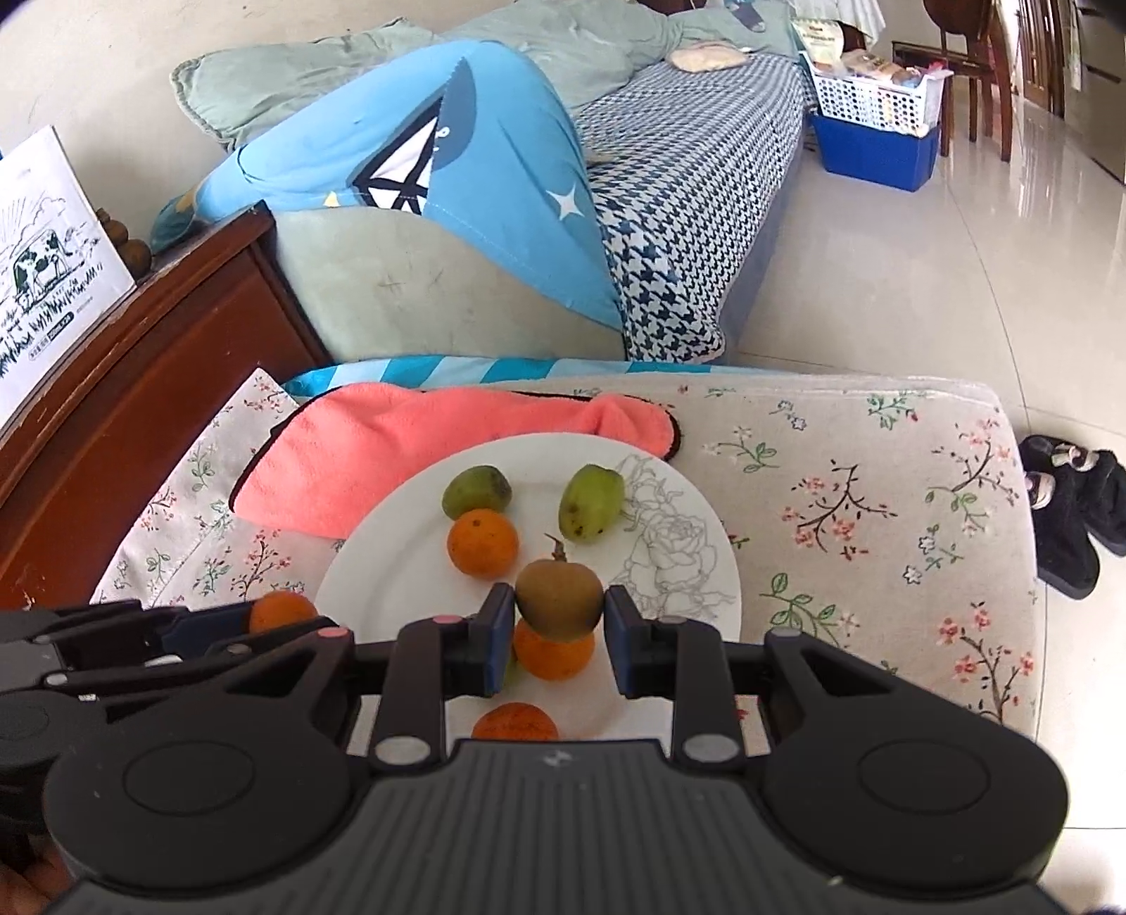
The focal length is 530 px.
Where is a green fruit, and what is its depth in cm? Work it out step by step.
Position in the image: (478, 487)
Opposite edges: (442, 497), (509, 485)
Span in the image = sqrt((509 - 442)**2 + (497 - 485)**2) = 68 px
Real span ~ 3.6 cm
Depth = focal length * real span / span in the image = 530 * 3.6 / 68 = 28.1 cm
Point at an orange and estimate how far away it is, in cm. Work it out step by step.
Position in the image: (483, 545)
Opposite edges: (449, 532), (517, 554)
Span in the image = sqrt((517 - 449)**2 + (554 - 532)**2) = 71 px
Real span ~ 3.4 cm
Depth = focal length * real span / span in the image = 530 * 3.4 / 71 = 25.4 cm
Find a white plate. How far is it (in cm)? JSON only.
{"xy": [393, 576], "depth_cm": 26.2}
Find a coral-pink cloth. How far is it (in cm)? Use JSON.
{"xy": [353, 443], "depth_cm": 32.0}
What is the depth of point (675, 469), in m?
0.247
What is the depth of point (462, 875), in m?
0.038
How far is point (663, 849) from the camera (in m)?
0.041
